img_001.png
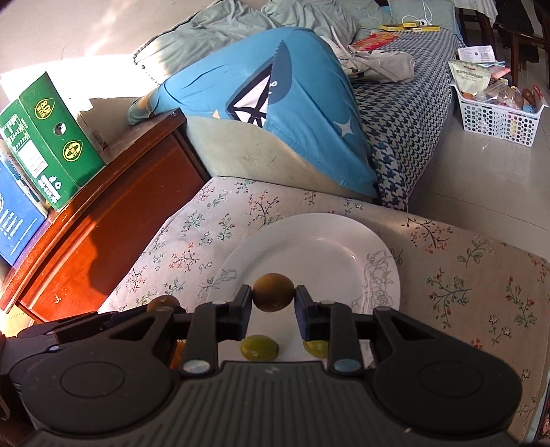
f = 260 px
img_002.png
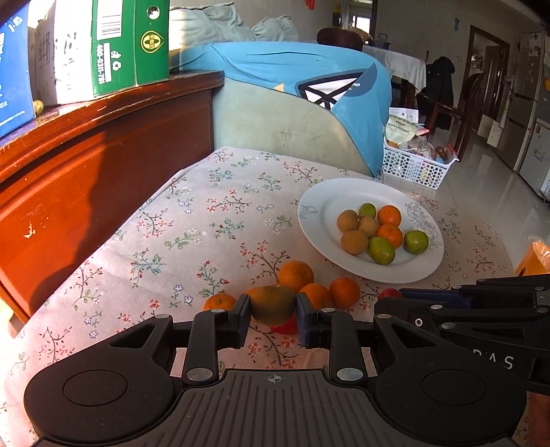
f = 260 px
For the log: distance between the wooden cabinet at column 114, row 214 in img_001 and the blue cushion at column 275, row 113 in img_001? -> My estimate is 31.2 cm.
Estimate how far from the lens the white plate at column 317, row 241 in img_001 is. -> Around 28.3 cm.
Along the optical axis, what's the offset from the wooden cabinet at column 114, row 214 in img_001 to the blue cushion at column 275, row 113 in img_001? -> Close to -10.6 cm.
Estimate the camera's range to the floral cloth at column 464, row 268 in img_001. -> Its depth is about 19.0 cm.
